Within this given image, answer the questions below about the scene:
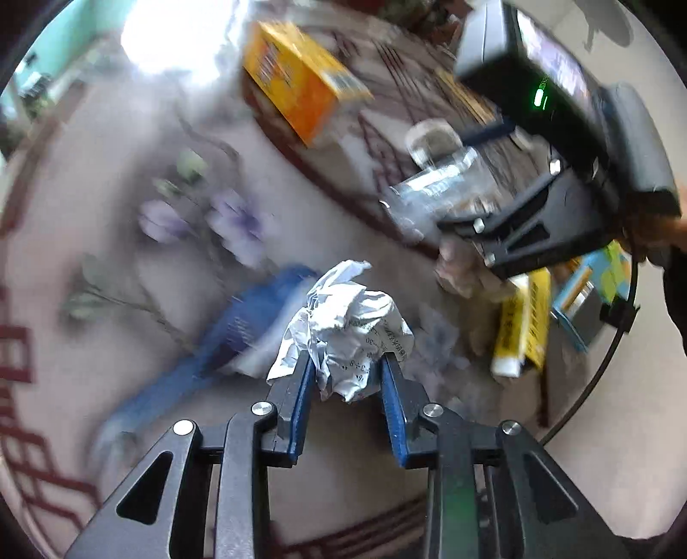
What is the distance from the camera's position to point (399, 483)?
0.168 m

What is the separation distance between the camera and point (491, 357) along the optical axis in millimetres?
235

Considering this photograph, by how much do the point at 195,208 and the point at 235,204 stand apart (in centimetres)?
2.8

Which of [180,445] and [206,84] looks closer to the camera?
[180,445]

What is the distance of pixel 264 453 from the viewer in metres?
0.064

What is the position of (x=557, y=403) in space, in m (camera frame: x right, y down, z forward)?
(0.352, 0.186, 0.301)

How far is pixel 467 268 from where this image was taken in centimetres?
19.1

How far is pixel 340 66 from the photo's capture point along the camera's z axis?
0.153m

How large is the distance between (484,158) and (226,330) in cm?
40.8

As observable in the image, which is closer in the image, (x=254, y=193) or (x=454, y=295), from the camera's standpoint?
(x=254, y=193)

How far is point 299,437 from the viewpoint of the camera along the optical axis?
73 millimetres

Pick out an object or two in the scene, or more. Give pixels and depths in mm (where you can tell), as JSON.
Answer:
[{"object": "bench", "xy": [107, 181]}, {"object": "crumpled white paper ball", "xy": [348, 327], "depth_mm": 113}]

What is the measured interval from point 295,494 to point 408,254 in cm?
20.1

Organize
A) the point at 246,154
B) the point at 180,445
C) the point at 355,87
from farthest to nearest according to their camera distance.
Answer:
the point at 246,154, the point at 355,87, the point at 180,445

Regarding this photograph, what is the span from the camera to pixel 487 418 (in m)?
0.220

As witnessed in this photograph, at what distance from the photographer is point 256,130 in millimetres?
179

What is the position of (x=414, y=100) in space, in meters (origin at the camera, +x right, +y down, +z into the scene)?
(0.096, -0.261, 0.289)

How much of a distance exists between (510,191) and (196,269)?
1.418 ft
